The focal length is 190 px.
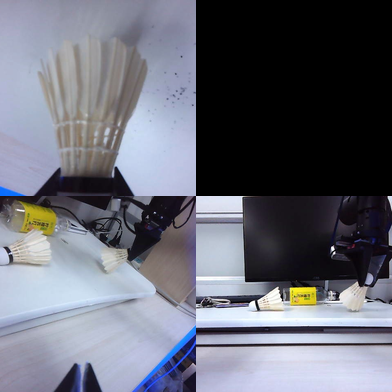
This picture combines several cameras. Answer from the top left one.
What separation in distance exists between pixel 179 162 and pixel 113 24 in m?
0.13

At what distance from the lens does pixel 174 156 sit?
0.17 meters

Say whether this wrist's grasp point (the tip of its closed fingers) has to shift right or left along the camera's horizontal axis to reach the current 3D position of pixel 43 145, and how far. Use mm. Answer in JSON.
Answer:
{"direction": "left", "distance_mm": 46}

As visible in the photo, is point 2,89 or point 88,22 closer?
point 88,22

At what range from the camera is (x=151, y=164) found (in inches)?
6.78

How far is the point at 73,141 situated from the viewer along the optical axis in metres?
0.08

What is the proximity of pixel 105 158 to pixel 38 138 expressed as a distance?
0.345ft

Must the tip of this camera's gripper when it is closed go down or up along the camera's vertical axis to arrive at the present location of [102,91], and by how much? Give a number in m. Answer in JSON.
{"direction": "up", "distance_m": 0.040}

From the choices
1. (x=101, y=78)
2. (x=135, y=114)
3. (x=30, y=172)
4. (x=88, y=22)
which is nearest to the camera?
(x=101, y=78)

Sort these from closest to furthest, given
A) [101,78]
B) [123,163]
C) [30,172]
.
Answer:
[101,78] → [123,163] → [30,172]

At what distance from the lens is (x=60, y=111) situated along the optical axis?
0.09 m

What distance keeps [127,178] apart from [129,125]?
61 millimetres

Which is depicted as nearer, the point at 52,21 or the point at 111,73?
the point at 111,73

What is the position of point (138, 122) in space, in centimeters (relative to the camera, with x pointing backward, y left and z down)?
(-15.6, -3.5, 2.1)

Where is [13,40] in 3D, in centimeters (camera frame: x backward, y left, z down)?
(-13.7, 6.1, -4.1)

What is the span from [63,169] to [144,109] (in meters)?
0.09

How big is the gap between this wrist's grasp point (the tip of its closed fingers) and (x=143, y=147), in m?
0.08

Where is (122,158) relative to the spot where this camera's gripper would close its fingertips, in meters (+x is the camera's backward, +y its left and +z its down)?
(-0.076, -0.027, 0.019)

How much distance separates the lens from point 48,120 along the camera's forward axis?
16.2cm

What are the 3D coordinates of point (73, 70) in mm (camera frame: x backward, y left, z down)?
(-87, 11, -13)

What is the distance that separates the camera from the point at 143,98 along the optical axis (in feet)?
0.48

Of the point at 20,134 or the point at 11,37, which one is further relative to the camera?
the point at 20,134

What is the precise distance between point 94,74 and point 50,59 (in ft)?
0.21

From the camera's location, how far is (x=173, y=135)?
158 mm

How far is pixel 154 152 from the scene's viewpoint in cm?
16.7

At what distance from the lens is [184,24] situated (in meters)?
0.12

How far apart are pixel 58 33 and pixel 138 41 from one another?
0.187 ft
